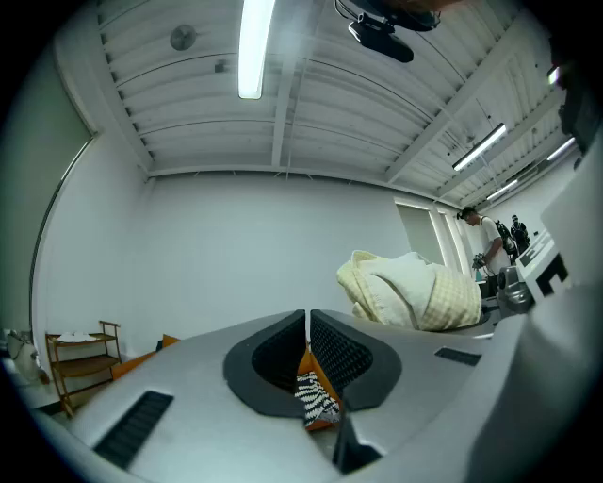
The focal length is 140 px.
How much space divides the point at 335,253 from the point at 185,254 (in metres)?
1.68

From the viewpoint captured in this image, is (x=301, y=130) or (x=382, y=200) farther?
(x=382, y=200)

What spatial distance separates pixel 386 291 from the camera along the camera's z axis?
0.12 m

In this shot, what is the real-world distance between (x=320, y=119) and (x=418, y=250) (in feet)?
8.74

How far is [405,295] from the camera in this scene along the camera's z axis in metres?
0.11

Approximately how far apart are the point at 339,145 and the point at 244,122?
1204 millimetres

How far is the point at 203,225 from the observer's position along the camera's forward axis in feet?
4.61

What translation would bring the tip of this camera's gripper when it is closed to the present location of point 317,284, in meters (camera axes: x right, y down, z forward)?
(0.135, 0.410, 1.348)

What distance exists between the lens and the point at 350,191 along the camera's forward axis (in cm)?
208.6

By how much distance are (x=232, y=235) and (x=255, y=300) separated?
0.73 m

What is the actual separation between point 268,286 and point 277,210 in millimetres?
879

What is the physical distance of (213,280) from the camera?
1234 mm

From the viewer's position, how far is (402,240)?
6.516 ft

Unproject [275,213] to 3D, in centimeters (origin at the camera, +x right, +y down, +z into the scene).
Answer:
(-33.2, -32.1, 166.3)

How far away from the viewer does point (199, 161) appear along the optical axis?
4.855ft

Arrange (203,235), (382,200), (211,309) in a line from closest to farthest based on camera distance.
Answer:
(211,309) < (203,235) < (382,200)

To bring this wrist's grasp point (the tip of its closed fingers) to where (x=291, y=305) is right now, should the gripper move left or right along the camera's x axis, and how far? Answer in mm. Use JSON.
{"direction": "left", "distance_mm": 124}

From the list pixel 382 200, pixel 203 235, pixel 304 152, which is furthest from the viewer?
pixel 382 200

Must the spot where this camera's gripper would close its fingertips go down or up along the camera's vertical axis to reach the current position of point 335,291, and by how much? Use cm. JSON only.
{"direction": "down", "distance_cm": 49.5}

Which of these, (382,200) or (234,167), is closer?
(234,167)

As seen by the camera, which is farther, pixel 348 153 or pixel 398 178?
pixel 398 178

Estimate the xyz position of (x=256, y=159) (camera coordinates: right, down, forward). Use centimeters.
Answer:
(-60.9, -105.3, 166.3)

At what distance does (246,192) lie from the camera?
1679 mm

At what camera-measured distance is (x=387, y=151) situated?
1.71m

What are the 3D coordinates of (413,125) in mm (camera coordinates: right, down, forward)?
(1437, -1504, 1277)

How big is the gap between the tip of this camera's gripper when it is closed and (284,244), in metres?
1.45

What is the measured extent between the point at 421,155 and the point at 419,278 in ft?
8.97
